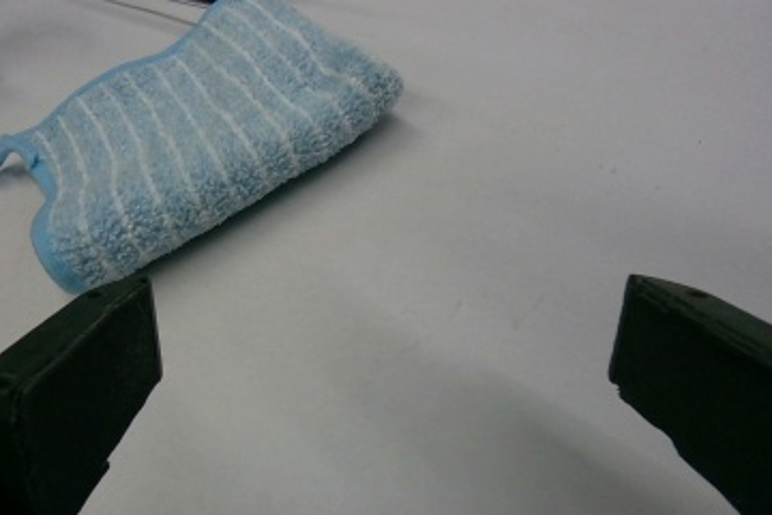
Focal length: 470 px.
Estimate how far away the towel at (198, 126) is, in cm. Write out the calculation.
Actual size ~ 15.3 cm
Edges: (33, 230), (338, 39)
Apparent size = sqrt((338 - 33)**2 + (230 - 39)**2) = 360 px
Depth = focal length * actual size / apparent size = 470 * 15.3 / 360 = 20.0 cm
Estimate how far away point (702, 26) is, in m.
0.21
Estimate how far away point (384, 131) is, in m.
0.21
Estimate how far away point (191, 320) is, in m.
0.17
